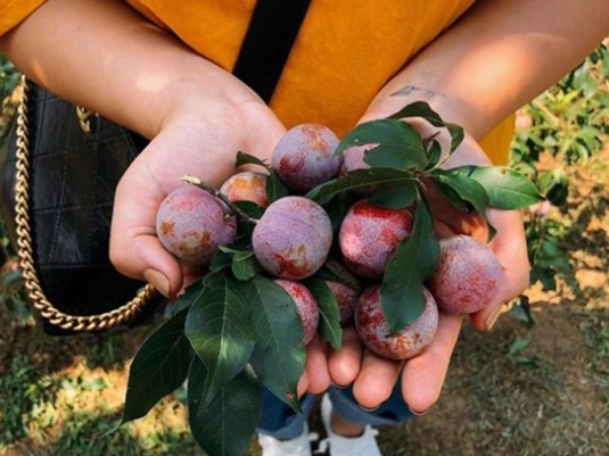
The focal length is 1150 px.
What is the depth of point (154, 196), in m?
0.667
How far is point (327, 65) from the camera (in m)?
0.679
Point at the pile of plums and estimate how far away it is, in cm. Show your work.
Position in the image: (320, 243)
Endpoints: (177, 189), (487, 301)
Span in pixels = sqrt((487 - 177)^2 + (301 - 189)^2) = 330 px
True span: about 18.4 cm
Distance = focal length * true span / span in pixels = 1150 * 18.4 / 330 = 64.1 cm
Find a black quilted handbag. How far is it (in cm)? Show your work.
Position in the image: (68, 213)
Endpoints: (43, 90), (91, 331)
Span in pixels = sqrt((91 - 43)^2 + (331 - 90)^2) = 246 px
True span: about 16.5 cm
Distance = focal length * true span / span in pixels = 1150 * 16.5 / 246 = 77.1 cm
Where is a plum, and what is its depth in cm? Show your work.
Position in the image: (293, 238)
Endpoints: (276, 276), (309, 199)
Span in pixels = sqrt((309 - 276)^2 + (276 - 199)^2) = 84 px
True span: about 4.6 cm
Distance = focal length * true span / span in pixels = 1150 * 4.6 / 84 = 63.0 cm
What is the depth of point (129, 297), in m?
0.789
